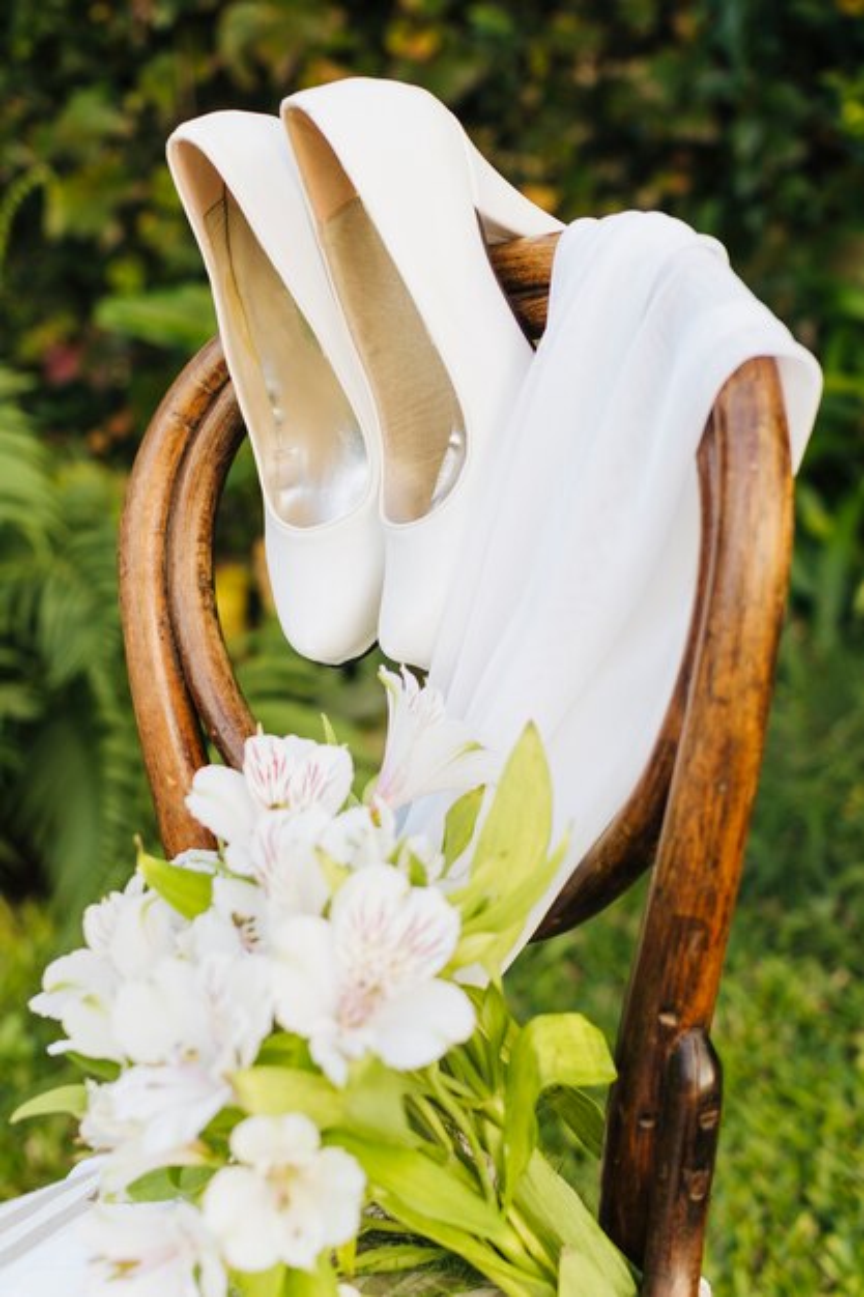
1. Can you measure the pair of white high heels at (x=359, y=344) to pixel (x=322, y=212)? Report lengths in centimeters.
5.8
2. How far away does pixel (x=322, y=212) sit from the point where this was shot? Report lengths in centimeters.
94.2
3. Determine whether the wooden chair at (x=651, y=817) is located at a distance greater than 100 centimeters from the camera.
no
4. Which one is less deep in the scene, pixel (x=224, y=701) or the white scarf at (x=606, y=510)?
white scarf at (x=606, y=510)
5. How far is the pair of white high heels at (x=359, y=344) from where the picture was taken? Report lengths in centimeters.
95.7
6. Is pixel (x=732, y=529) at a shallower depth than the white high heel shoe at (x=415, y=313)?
yes
